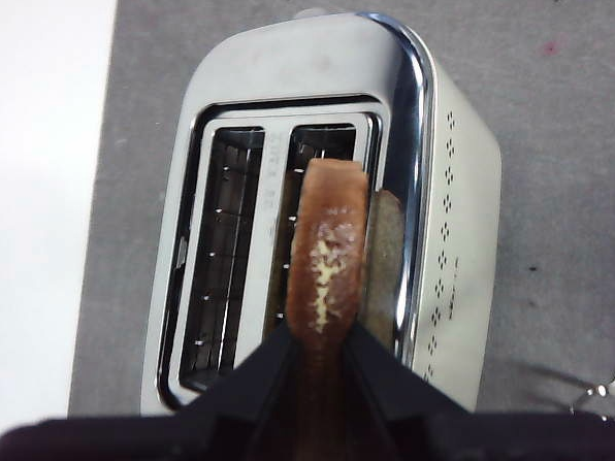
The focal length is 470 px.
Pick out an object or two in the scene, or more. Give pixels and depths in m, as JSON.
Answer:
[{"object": "bread", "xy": [327, 251], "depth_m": 0.103}]

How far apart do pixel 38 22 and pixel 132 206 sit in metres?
0.231

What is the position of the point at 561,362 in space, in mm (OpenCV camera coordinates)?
(175, 91, 319)

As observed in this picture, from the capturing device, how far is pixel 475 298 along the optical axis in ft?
0.938

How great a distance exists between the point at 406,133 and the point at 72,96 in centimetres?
51.3

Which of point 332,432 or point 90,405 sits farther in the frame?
point 90,405

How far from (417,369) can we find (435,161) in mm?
94

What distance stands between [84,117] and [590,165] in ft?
1.817

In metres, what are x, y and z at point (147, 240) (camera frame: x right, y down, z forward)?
(-0.192, 0.012, 0.568)

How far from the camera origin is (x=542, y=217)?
1.095 ft

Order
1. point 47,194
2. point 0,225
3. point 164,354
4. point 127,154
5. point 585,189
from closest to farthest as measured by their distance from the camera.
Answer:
point 164,354
point 585,189
point 0,225
point 47,194
point 127,154

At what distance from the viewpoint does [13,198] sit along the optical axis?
53.3 centimetres

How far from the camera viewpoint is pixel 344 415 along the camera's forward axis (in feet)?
0.355

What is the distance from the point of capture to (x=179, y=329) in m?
0.269

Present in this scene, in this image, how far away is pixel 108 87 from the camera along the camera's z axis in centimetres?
62.3

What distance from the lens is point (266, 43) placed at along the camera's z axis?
25.1cm

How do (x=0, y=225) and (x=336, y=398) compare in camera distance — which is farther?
(x=0, y=225)

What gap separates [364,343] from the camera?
0.107m
